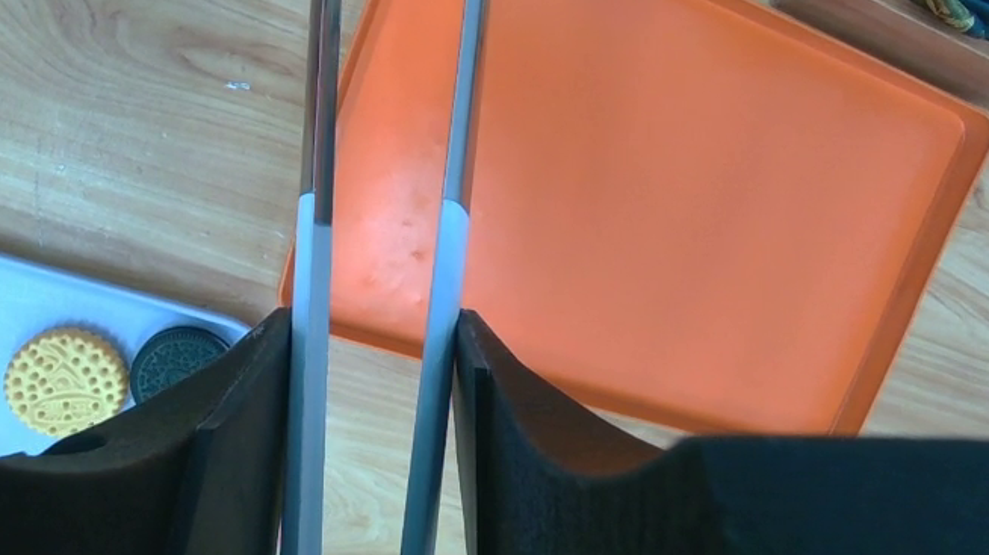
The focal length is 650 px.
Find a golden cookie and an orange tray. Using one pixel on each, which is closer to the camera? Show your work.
Golden cookie: at (67, 374), depth ≈ 27.2 cm
Orange tray: at (726, 173), depth ≈ 32.2 cm
Compare the depths: 27.2 < 32.2
Answer: golden cookie
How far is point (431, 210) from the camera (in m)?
0.299
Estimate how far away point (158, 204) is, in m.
0.278
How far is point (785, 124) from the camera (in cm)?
32.2
